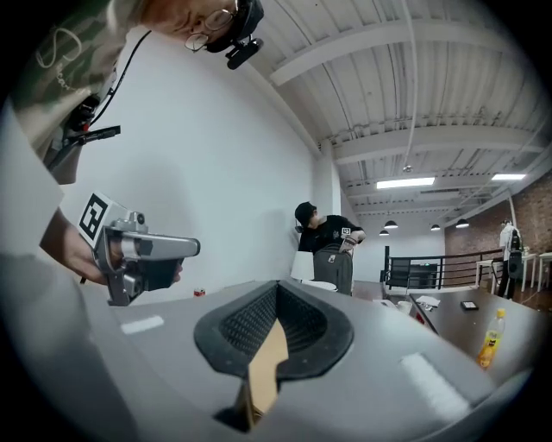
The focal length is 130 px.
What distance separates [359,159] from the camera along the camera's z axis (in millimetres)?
1898

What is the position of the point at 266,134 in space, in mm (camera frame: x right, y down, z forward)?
(-109, -776, 1070)

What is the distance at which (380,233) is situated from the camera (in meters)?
4.49

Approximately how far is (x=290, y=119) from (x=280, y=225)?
50.35 inches

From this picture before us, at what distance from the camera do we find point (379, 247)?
4.39m

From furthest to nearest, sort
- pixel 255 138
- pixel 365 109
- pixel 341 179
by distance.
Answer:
pixel 341 179
pixel 365 109
pixel 255 138

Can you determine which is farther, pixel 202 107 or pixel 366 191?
pixel 366 191

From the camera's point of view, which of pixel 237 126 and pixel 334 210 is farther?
pixel 334 210

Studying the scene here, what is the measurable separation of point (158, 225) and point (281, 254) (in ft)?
3.08

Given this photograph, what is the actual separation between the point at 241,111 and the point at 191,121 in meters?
0.46

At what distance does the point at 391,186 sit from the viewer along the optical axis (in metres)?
2.01

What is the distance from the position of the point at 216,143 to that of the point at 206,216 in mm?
453

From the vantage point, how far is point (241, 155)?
33.38 inches

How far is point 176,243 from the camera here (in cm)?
14.2

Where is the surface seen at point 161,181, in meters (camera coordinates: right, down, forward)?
(-0.533, -0.171, 0.470)

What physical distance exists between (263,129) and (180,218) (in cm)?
101.4

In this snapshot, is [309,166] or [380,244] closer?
[309,166]

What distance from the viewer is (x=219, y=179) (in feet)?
2.35

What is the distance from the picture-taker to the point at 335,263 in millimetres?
875

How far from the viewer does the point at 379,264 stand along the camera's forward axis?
167.61 inches

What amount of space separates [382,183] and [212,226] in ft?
9.30

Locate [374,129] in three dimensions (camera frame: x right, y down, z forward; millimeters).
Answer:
(1564, -1441, 1574)

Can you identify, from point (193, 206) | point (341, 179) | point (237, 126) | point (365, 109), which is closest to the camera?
point (193, 206)
